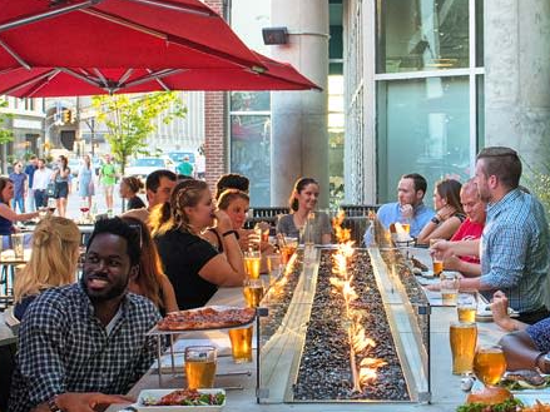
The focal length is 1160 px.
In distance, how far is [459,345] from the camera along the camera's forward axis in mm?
4038

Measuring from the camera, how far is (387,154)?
16.3 meters

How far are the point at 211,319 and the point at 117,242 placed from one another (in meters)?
0.54

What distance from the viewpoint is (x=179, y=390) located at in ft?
12.0

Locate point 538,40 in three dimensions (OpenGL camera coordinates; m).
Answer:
(2.44, 1.53, -10.61)

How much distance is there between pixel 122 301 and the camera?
4635mm

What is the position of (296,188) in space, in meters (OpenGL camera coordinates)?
(0.21, 0.17, -11.26)

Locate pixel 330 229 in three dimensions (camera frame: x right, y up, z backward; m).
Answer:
(0.45, -0.19, -9.35)

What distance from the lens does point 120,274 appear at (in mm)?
4497

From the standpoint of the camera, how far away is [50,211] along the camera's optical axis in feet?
54.6

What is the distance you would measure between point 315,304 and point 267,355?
90 cm

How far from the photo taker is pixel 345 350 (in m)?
4.06

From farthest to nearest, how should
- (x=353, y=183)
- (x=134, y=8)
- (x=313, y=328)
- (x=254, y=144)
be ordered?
(x=254, y=144) > (x=353, y=183) > (x=134, y=8) > (x=313, y=328)

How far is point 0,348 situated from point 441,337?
6.03 ft

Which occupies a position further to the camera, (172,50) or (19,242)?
(19,242)

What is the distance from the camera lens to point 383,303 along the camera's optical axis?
15.6ft

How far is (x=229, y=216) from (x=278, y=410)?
5.04 meters

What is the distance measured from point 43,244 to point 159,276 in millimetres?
628

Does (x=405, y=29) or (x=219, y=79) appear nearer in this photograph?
(x=219, y=79)

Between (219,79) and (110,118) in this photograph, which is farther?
(110,118)

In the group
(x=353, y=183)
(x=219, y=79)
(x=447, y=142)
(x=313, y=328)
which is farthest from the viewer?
(x=353, y=183)

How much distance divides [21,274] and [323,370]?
8.94 feet

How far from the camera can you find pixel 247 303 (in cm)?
555
